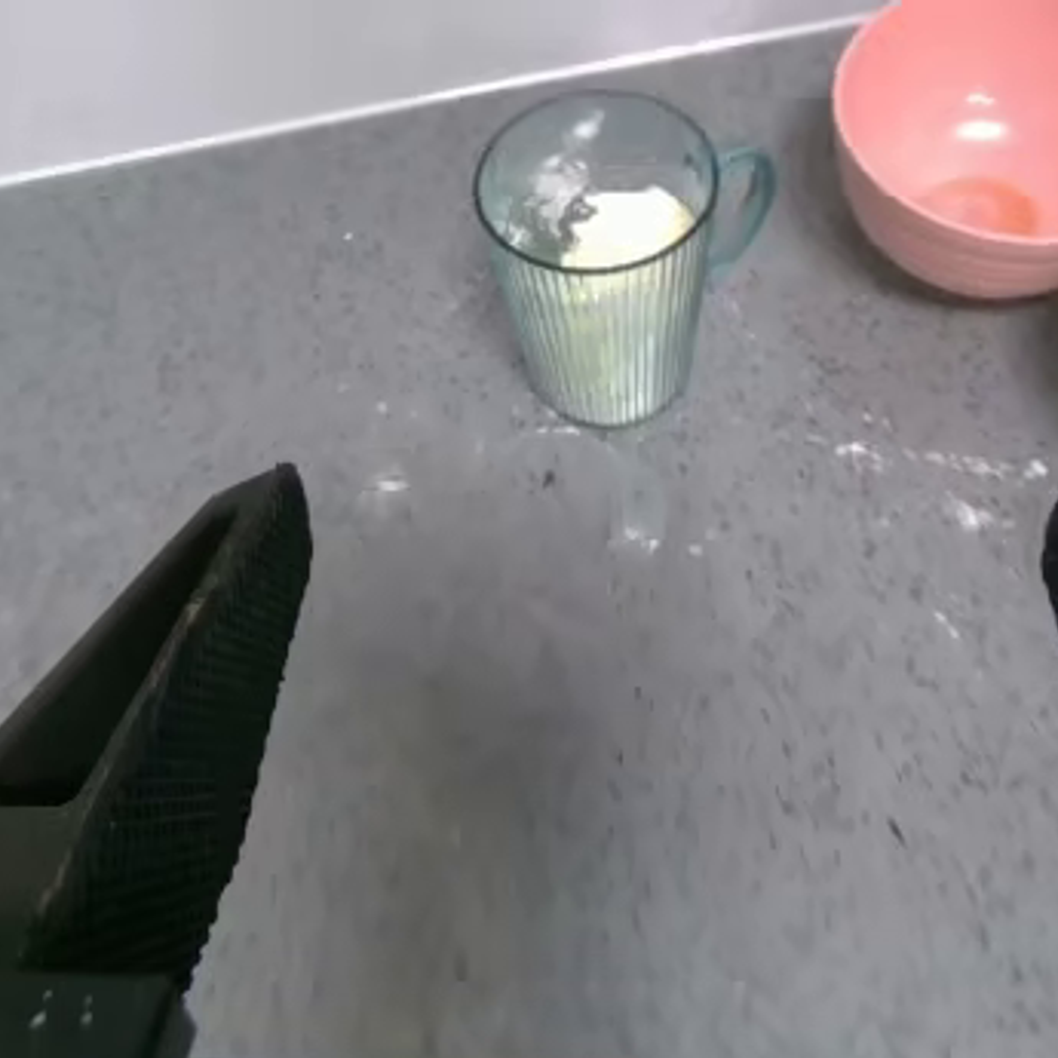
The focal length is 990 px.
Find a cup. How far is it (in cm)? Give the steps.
Pixel: (602, 170)
Edge pixels: (531, 380), (662, 103)
Size in the image = √((662 - 531)² + (380 - 103)²) = 306 px
Physical size ≈ 11.4 cm
Depth = focal length × physical size / size in the image = 990 × 11.4 / 306 = 36.9 cm
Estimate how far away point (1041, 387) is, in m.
0.41
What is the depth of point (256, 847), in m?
0.36
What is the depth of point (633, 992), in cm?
32.9
